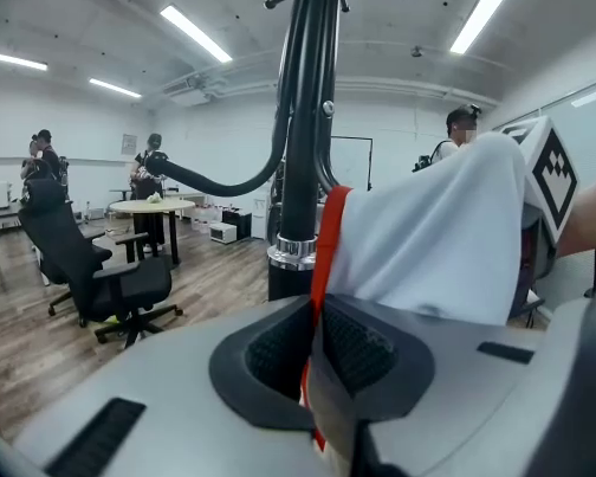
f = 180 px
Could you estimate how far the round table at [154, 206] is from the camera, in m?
1.626

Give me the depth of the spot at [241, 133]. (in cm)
317.3

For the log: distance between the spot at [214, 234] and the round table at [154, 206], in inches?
53.3

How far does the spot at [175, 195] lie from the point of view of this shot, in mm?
3038

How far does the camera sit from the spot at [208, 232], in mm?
3259

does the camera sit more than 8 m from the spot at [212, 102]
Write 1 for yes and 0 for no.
0

